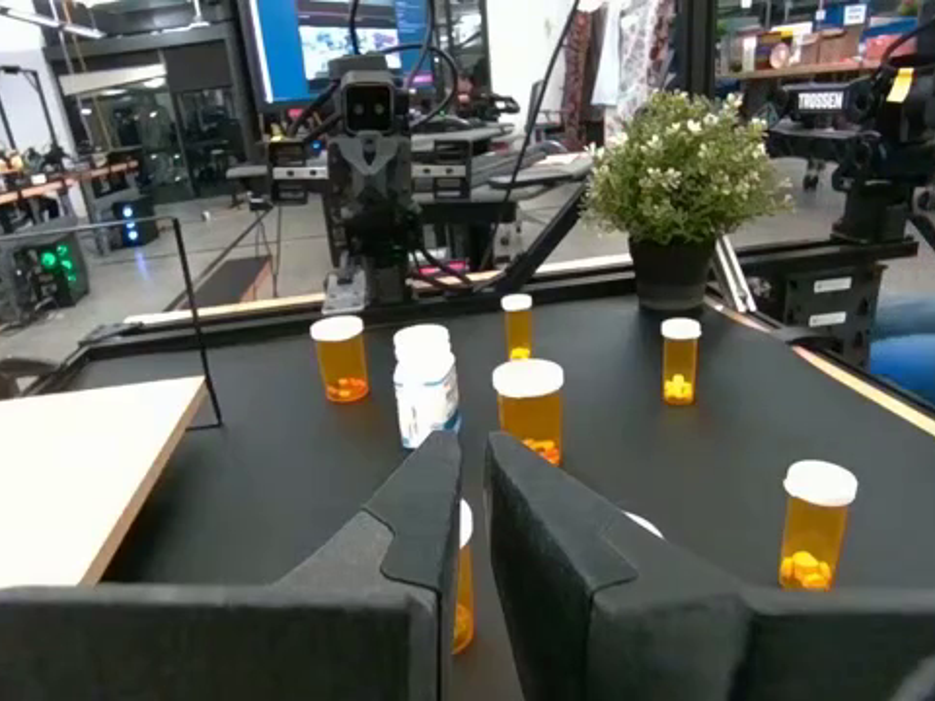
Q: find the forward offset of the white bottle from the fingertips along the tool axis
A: About 31.5 cm.
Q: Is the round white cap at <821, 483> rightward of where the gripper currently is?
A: Yes.
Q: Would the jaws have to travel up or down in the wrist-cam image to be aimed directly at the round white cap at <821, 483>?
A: Down.
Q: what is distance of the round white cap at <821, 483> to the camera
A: About 27.7 cm.
